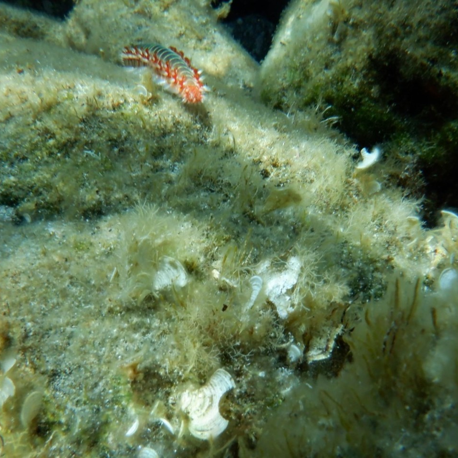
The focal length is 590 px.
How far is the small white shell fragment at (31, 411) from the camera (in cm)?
43.3
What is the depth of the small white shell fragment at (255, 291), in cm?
48.0
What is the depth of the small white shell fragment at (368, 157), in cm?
60.9
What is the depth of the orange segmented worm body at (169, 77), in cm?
64.5
